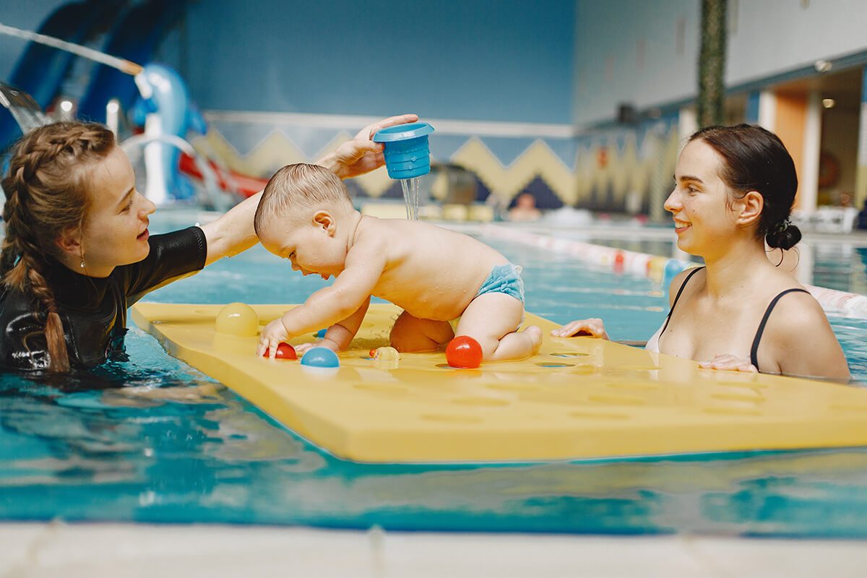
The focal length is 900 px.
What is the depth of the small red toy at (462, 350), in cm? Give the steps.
Edge pixels: (445, 352), (482, 352)
True size ≈ 10.0 cm
Apparent size = 482 - 445 = 37 px
Distance from the camera = focal length · true size / apparent size = 900 · 10.0 / 37 = 243.2 cm
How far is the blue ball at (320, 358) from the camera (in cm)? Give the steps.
Edge pixels: (300, 359), (339, 362)
True size ≈ 9.8 cm
Apparent size = √((339 - 300)² + (362 - 359)²) = 39 px
Distance from the camera = focal length · true size / apparent size = 900 · 9.8 / 39 = 226.2 cm
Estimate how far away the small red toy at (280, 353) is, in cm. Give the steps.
Edge pixels: (264, 353), (298, 357)
True size ≈ 9.1 cm
Apparent size = √((298 - 264)² + (357 - 353)²) = 34 px
Distance from the camera = focal length · true size / apparent size = 900 · 9.1 / 34 = 240.9 cm
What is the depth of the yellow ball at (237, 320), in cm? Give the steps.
Edge pixels: (215, 322), (259, 322)
True size ≈ 14.6 cm
Apparent size = 259 - 215 = 44 px
Distance from the camera = focal length · true size / apparent size = 900 · 14.6 / 44 = 298.6 cm
